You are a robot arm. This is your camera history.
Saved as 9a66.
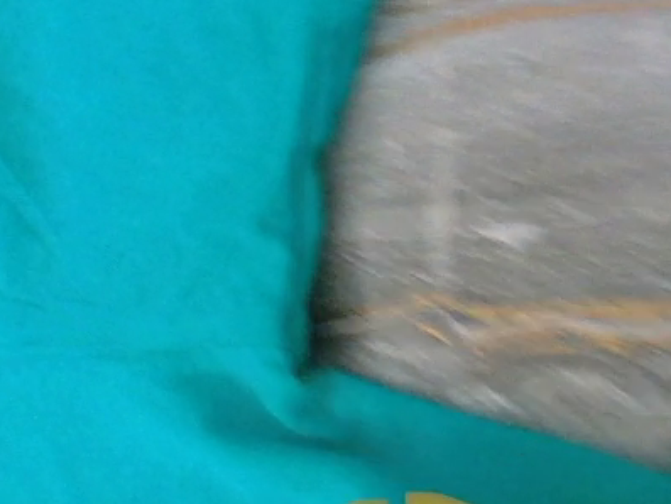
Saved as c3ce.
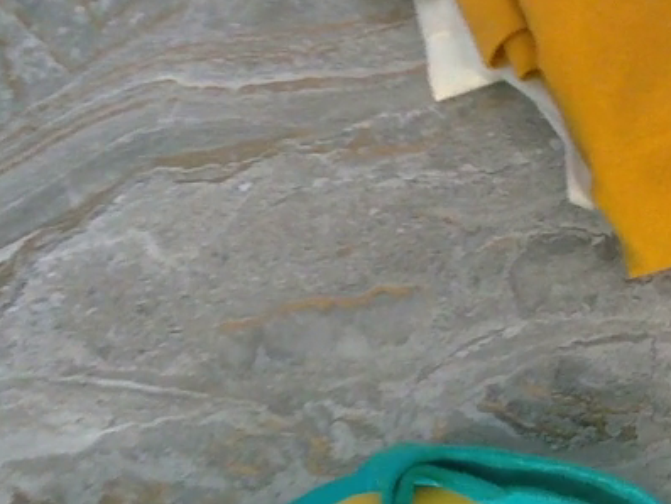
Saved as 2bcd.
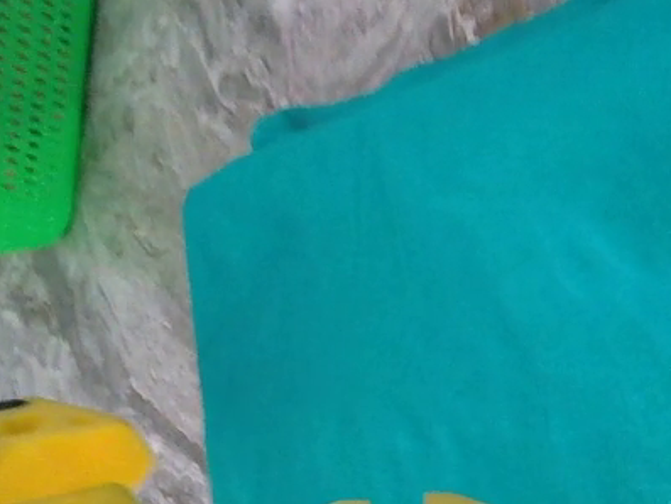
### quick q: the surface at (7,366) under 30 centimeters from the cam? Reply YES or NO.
NO

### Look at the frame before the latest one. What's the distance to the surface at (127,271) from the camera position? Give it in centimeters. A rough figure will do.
About 23 centimeters.

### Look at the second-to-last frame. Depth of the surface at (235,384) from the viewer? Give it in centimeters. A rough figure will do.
About 21 centimeters.

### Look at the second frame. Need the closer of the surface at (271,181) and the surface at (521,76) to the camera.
The surface at (521,76), it seems.

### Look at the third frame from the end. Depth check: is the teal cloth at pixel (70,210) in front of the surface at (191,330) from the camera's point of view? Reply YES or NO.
NO

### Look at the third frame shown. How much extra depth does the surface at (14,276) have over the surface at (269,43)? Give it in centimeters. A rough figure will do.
The surface at (14,276) sits 22 centimeters further back.

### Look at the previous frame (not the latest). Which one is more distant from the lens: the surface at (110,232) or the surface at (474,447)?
The surface at (110,232), I'd say.

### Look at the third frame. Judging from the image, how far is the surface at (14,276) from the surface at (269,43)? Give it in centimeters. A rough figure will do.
Best guess: 32 centimeters.

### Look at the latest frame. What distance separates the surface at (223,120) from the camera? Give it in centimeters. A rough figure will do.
I'd estimate 31 centimeters.

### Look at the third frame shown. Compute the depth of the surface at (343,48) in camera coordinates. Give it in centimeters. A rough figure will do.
Around 26 centimeters.

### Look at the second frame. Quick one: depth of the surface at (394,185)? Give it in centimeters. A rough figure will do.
It's 20 centimeters away.

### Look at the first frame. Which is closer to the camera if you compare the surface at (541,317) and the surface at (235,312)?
The surface at (541,317), by the look of it.

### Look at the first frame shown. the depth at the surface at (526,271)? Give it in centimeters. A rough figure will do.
Looks like 10 centimeters.

